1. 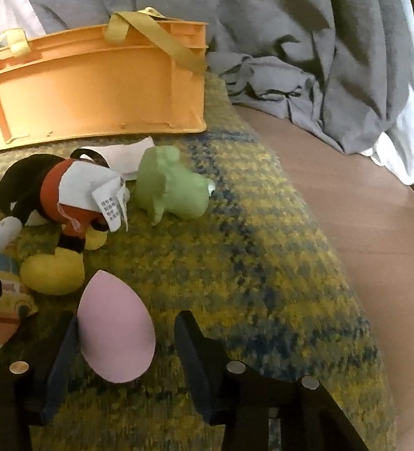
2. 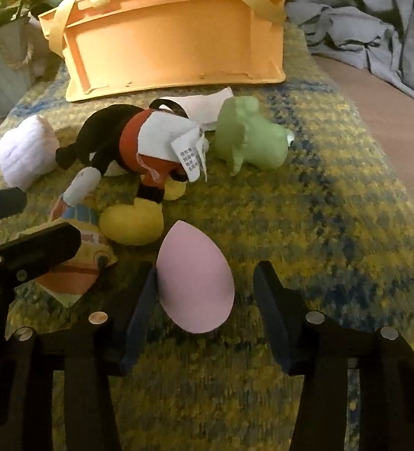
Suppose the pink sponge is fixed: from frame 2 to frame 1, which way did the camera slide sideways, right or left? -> Right
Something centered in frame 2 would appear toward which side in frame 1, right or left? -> Left
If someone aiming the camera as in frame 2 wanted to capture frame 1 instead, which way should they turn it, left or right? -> Right
